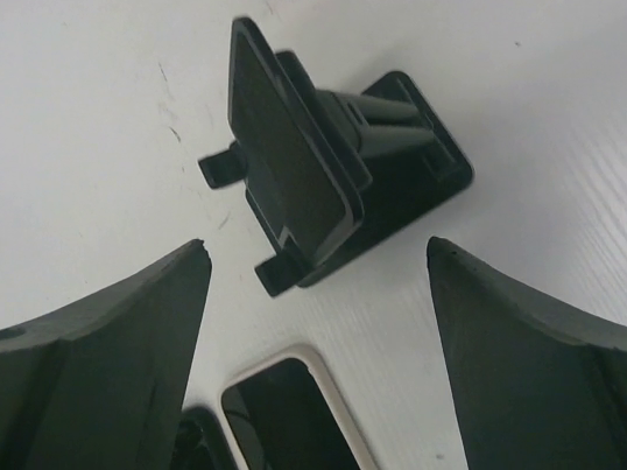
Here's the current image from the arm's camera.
The lateral shift required before the jaws line up with the phone @ [289, 420] is 0.017 m to the left.
The straight-line distance between the gripper tips and the black folding stand @ [340, 169] is 0.038 m.
